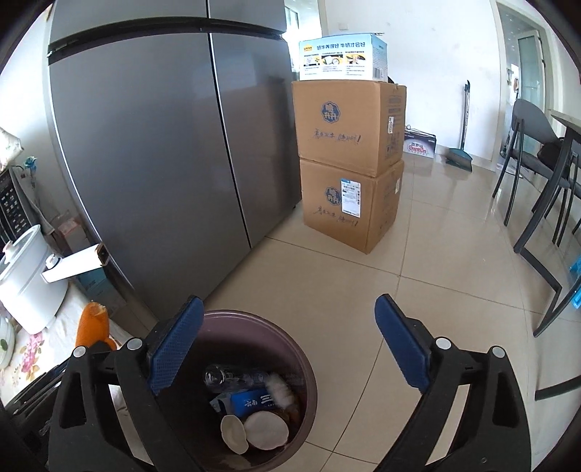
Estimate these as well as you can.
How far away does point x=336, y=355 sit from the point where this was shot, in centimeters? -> 52.5 cm
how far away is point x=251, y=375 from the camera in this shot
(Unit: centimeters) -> 40.7 cm
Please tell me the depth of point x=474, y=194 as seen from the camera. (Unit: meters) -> 1.132 m
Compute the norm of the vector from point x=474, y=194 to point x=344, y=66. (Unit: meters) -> 1.286 m
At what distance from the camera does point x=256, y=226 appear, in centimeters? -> 81.4 cm
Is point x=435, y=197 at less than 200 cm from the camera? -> yes
